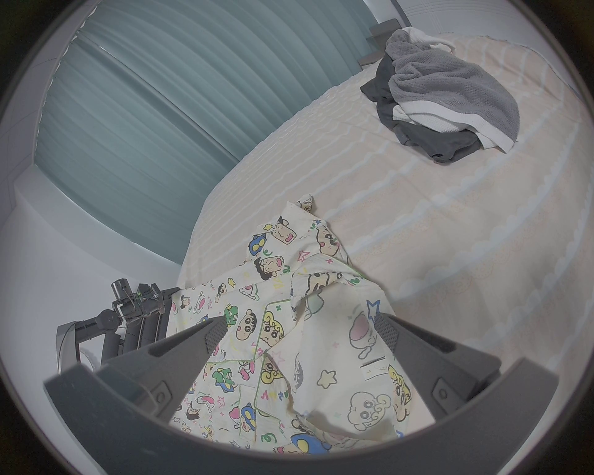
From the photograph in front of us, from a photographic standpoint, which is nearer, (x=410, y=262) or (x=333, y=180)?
(x=410, y=262)

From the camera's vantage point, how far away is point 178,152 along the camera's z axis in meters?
1.038

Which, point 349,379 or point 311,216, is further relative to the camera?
point 311,216

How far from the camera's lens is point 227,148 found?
3.718ft

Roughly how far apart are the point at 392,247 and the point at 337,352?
0.129 metres

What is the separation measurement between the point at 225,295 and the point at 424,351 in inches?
13.61

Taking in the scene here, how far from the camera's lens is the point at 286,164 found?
478mm

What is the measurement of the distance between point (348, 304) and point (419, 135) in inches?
10.42

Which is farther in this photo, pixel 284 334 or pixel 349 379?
pixel 284 334

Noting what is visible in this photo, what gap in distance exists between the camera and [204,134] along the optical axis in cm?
99.9

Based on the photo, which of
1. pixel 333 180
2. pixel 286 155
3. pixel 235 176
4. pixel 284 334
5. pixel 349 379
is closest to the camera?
pixel 349 379

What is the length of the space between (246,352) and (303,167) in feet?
1.384

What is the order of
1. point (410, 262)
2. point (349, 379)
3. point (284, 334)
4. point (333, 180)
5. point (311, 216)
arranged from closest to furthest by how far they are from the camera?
1. point (349, 379)
2. point (410, 262)
3. point (284, 334)
4. point (311, 216)
5. point (333, 180)

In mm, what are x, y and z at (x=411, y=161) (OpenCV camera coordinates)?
(177, -118, 201)

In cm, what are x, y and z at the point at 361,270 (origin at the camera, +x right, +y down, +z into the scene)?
(7.8, 4.0, 18.3)

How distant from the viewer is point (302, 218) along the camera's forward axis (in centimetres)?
24.9

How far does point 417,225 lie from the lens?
162mm

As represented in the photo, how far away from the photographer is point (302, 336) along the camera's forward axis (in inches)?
6.47

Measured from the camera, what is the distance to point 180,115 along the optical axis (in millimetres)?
838

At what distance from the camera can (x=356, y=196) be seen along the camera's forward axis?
24.3cm

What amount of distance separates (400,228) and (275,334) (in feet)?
0.703

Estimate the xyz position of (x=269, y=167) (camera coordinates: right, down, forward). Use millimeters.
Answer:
(-101, -261, 567)

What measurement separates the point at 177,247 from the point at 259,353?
7.108 ft
